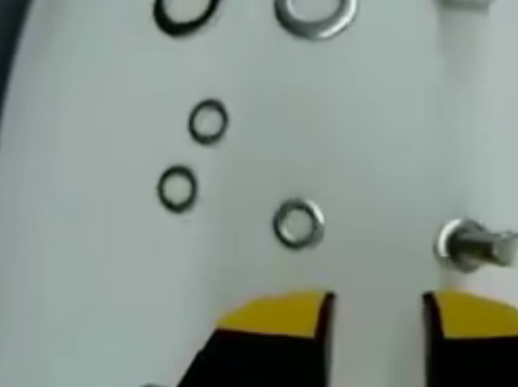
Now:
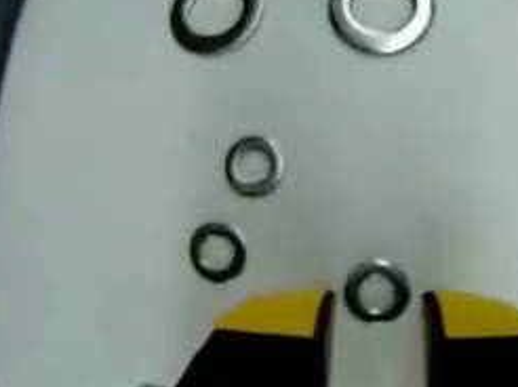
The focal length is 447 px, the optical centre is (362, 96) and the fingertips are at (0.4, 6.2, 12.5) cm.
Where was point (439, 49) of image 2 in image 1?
[361, 36]
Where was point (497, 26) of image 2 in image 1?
[409, 18]
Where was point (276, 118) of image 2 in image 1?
[231, 88]
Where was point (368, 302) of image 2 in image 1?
[288, 231]
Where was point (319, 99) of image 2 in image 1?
[264, 73]
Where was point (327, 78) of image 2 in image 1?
[272, 58]
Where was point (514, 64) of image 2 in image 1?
[422, 50]
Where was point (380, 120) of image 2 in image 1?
[310, 90]
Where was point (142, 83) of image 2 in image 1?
[128, 58]
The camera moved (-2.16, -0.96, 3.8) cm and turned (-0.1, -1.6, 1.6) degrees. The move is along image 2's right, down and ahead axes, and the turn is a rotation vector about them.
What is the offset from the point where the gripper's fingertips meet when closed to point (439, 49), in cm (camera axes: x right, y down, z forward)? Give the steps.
In image 1: (361, 36)
Lens distortion: small
Corrected for the turn = (361, 36) rotated by (0.1, 1.6, -1.6) degrees = (372, 35)
Disparity in x = 372 − 439 = -67 px
Pixels from centre = 372 − 362 = 10 px
Depth = (focal length × move right − pixels from centre × move ahead) / disparity = (447 × (-2.16) − 10 × 3.8) / (-67) = (-965.52 − 38) / (-67) = -1003.52 / (-67) = 15.0 cm
Right of the camera = (x − centre x) × depth / focal length = (439 − 362) × 15.0 / 447 = 2.6 cm
Down from the camera = (y − centre y) × depth / focal length = (49 − 96) × 15.0 / 447 = -1.6 cm
From the fingertips = (right, down, depth) − fingertips = (2.6, -1.6, 15.0) − (0.4, 6.2, 12.5) = (2.2, -7.8, 2.5) cm
If I closed now, would that point be between the fingertips? no
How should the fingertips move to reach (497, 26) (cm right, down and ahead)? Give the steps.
In image 1: (409, 18)
Lens distortion: small
Corrected for the turn = (409, 18) rotated by (0.1, 1.6, -1.6) degrees = (419, 15)
Disparity in x = 419 − 497 = -78 px
Pixels from centre = 419 − 362 = 57 px
Depth = (focal length × move right − pixels from centre × move ahead) / disparity = (447 × (-2.16) − 57 × 3.8) / (-78) = (-965.52 − 216.6) / (-78) = -1182.12 / (-78) = 15.2 cm
Right of the camera ≈ 4.7 cm
Down from the camera ≈ -2.5 cm
From the fingertips = (right, down, depth) − fingertips = (4.7, -2.5, 15.2) − (0.4, 6.2, 12.5) = (4.3, -8.7, 2.7) cm
If I closed now, would that point be between the fingertips? no
